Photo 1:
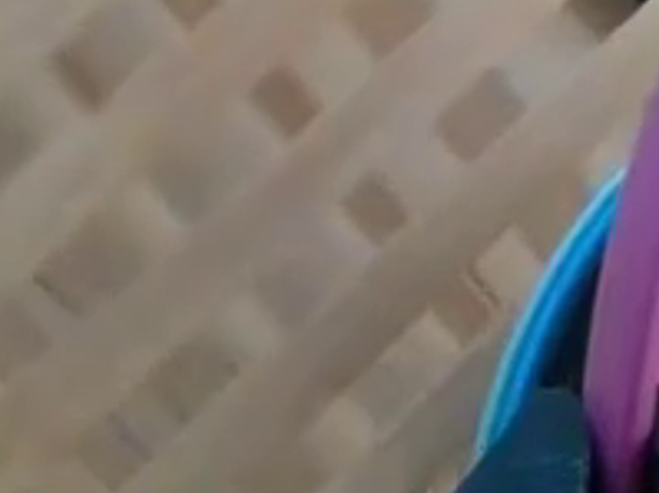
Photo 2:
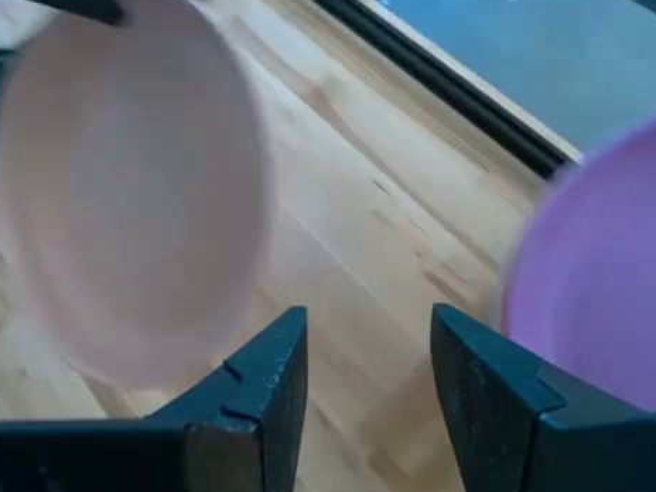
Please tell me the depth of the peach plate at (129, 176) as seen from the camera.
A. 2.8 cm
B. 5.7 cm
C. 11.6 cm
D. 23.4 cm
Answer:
D
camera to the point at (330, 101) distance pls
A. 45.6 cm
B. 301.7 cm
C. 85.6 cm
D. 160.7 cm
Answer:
A
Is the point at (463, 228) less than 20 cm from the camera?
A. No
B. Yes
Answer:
A
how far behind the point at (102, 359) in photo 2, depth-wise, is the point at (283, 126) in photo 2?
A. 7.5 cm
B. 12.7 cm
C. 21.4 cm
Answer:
C
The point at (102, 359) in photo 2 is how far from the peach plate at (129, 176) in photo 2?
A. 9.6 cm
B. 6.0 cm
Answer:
A
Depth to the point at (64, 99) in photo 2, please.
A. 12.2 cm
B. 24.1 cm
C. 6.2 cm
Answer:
B
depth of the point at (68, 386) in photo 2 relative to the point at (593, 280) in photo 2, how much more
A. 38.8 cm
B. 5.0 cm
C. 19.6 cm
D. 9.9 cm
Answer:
C
